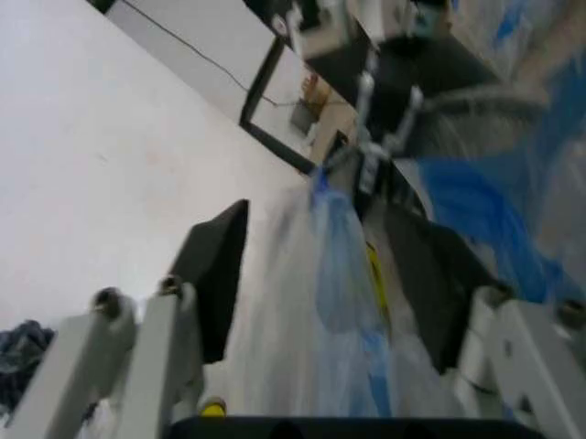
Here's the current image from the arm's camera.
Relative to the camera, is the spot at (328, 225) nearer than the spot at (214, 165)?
Yep
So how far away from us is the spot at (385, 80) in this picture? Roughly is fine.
Around 210 millimetres
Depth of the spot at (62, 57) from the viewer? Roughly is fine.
Around 557 millimetres
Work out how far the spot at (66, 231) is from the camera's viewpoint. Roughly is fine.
Around 442 millimetres
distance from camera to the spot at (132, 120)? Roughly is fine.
Around 574 millimetres
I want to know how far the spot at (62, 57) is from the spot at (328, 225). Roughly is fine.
Around 612 millimetres
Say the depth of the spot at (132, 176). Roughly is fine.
Around 526 millimetres
